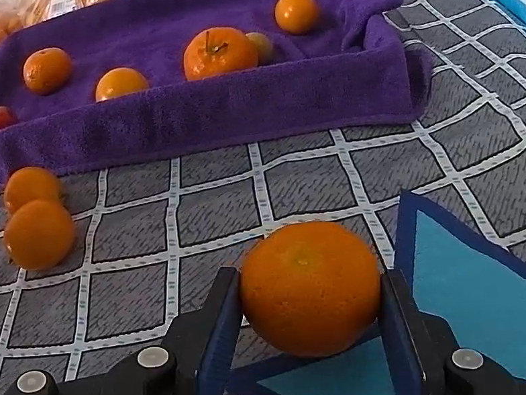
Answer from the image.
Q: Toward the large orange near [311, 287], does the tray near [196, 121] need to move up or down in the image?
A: down
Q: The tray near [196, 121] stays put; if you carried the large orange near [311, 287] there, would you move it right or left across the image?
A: left
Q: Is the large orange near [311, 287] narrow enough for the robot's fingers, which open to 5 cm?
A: yes
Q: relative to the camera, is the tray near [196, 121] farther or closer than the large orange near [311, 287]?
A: farther
